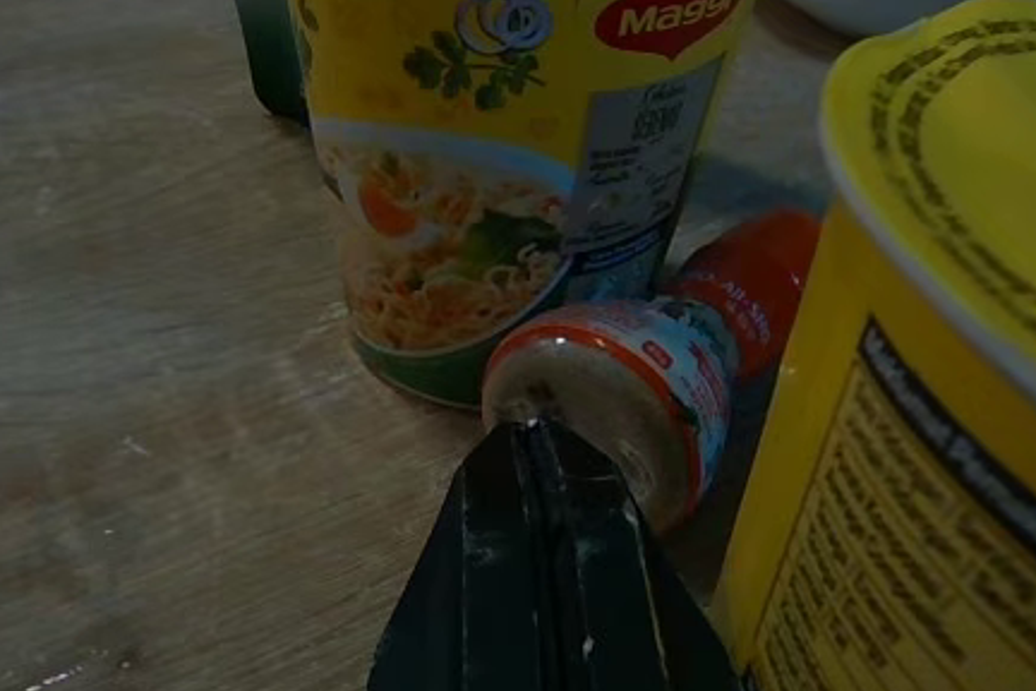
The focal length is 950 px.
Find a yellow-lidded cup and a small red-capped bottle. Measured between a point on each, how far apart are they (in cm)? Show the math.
Yellow-lidded cup: pixel (514, 51), depth ~ 14.8 cm
Small red-capped bottle: pixel (636, 375), depth ~ 15.9 cm
Offset in the image plane ~ 5.5 cm
Depth offset = 15.9 - 14.8 = 1.1 cm
Straight-line distance = sqrt(offset in the image plane**2 + depth offset**2) = sqrt(5.5**2 + 1.1**2) = 5.6 cm
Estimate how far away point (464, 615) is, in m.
0.072
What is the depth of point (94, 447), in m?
0.198
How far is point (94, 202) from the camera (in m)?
0.269
